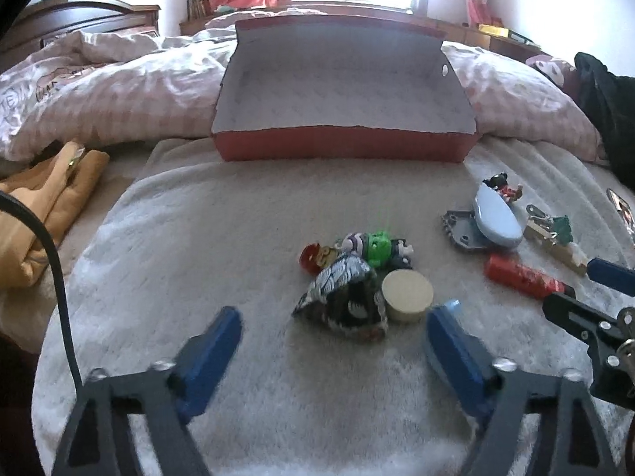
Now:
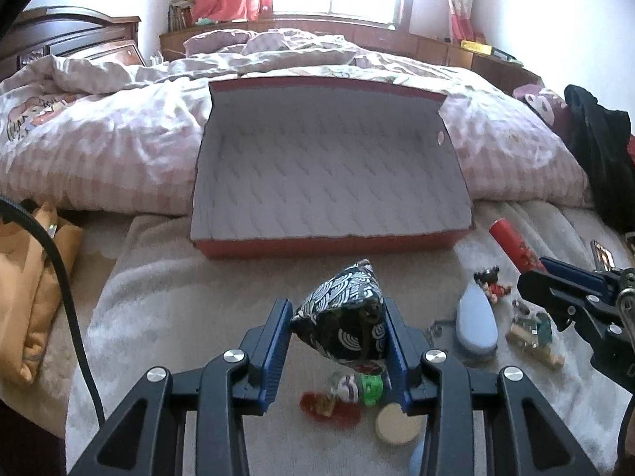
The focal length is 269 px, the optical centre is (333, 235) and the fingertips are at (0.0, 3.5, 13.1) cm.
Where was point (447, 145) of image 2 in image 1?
[451, 76]
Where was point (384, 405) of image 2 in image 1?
[392, 270]
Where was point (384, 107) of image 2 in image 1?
[393, 45]
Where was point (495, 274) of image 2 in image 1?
[504, 179]
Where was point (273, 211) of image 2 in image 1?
[290, 120]
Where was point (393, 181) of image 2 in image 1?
[403, 104]
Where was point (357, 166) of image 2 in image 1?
[369, 93]
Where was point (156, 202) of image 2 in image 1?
[181, 123]
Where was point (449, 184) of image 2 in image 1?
[455, 106]
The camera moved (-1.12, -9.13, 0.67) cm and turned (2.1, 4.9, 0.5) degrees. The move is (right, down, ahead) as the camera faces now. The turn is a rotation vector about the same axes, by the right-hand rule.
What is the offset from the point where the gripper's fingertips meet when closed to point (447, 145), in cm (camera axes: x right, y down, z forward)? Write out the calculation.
In image 1: (451, 76)
Lens distortion: too large to triangulate
Depth ≈ 29.6 cm
Right of the camera ≈ 14.0 cm
Down from the camera ≈ -11.1 cm
Offset = (right, down, depth) - fingertips = (14.0, -11.1, 29.6) - (0.0, 3.5, 13.1) = (14.0, -14.6, 16.5) cm
Is that point where the fingertips would close? no
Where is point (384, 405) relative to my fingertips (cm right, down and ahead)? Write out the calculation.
In image 1: (392, 270)
Lens distortion: too large to triangulate
Depth ≈ 16.0 cm
Right of the camera ≈ 3.6 cm
Down from the camera ≈ 12.0 cm
Offset = (right, down, depth) - fingertips = (3.6, 12.0, 16.0) - (0.0, 3.5, 13.1) = (3.6, 8.5, 2.9) cm
Is that point where the fingertips would close? no
